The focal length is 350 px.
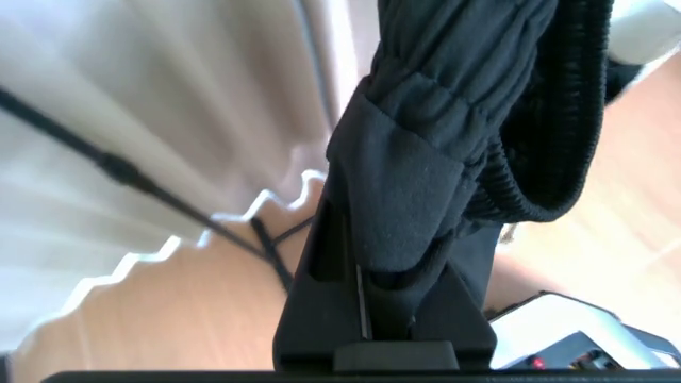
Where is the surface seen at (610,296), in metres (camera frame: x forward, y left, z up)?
(1.051, -0.841, -0.319)

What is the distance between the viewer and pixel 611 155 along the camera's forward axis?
1204mm

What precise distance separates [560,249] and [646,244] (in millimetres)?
262

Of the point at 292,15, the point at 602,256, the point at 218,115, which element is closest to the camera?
the point at 292,15

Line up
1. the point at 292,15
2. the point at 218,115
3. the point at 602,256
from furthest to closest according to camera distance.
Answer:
the point at 602,256 > the point at 218,115 > the point at 292,15

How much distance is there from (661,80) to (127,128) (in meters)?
1.771

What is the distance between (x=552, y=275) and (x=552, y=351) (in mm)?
358

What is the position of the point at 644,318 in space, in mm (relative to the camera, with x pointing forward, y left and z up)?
(1021, -917, -376)

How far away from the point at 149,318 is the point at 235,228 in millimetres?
429

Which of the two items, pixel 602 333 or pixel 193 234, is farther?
pixel 193 234

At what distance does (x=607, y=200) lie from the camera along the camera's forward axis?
1.150m

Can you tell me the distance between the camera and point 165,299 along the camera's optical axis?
1.229 metres

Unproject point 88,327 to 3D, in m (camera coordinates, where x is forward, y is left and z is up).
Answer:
(1.229, 0.886, -0.482)

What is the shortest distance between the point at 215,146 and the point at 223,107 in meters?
0.175

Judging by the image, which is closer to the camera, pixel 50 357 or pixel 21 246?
pixel 21 246

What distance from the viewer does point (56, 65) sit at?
0.543 meters

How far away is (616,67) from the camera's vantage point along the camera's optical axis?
3.102 ft

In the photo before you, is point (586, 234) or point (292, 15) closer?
point (292, 15)

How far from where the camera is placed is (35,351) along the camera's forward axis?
1.222 m

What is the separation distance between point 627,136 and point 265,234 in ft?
4.403

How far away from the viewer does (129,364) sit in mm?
1161

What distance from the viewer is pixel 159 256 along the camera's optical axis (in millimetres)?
1275

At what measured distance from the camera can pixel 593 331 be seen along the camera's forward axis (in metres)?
0.806
